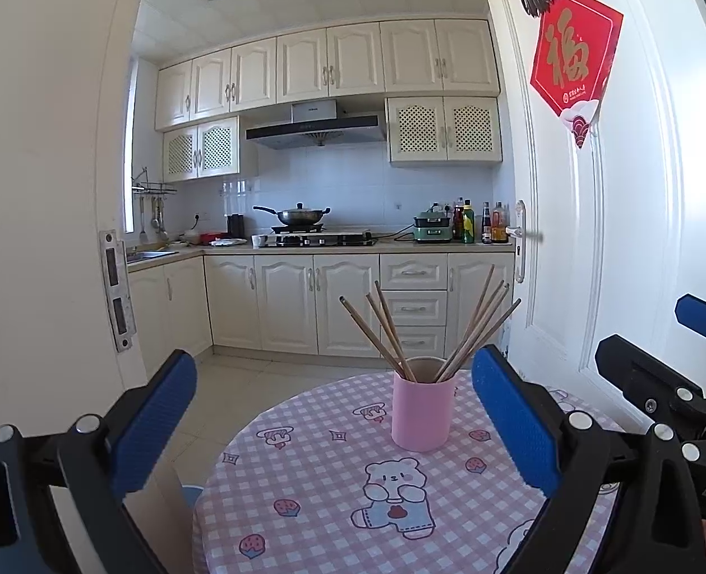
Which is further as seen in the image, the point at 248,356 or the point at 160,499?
the point at 248,356

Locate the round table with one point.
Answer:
[309, 568]

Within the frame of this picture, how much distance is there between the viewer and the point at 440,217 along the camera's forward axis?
204.4 centimetres

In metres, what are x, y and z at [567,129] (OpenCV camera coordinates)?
(0.506, -0.348, 0.631)

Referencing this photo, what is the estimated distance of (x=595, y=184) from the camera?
1.842ft

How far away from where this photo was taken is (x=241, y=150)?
2.317 metres

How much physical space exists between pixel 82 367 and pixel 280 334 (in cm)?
202.4

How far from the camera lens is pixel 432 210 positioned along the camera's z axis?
232.2 centimetres

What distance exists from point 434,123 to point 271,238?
4.394ft

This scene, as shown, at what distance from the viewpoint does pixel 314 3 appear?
5.238ft

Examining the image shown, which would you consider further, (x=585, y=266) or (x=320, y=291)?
(x=320, y=291)

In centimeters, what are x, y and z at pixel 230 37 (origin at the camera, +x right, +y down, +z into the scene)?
(-87.6, -178.7, 191.2)

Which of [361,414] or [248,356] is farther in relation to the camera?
[248,356]

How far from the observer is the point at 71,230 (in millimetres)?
251

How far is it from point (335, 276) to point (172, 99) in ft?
6.315

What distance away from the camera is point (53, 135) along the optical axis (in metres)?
0.206

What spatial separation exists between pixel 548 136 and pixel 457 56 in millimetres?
1519

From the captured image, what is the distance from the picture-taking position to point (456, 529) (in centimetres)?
27.9

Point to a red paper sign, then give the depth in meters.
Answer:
(575,63), 0.513 meters
